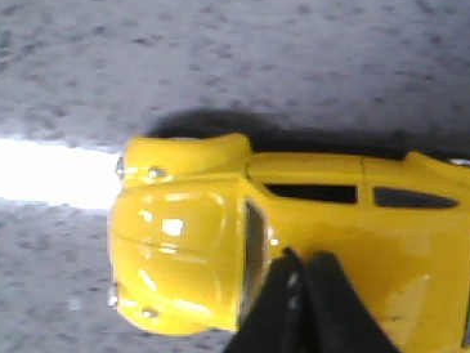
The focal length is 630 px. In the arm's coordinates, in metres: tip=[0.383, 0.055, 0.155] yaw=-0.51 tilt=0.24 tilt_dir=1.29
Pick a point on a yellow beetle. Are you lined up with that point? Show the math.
Yellow beetle: at (450, 249)
Where the gripper would land: (318, 235)
Offset right in the picture ≈ 0.027 m
Offset up in the picture ≈ 0.006 m, ignoring height (the point only appears below the landing spot because of the viewpoint)
Picture right, in the arm's axes = (cos(yaw), sin(yaw)) = (cos(-0.51), sin(-0.51)) = (0.873, -0.488)
Picture up, in the arm's axes = (-sin(yaw), cos(yaw)) = (0.488, 0.873)
Move = offset right × picture right + offset up × picture up = 0.027 × (0.873, -0.488) + 0.006 × (0.488, 0.873) = (0.026, -0.008) m
Target = tip + move = (0.383, 0.055) + (0.026, -0.008) = (0.409, 0.047) m
Distance to move = √(0.026² + (-0.008)²) = 0.027 m
Lined up (within 0.02 m)? 0.027 ≥ 0.02, so no
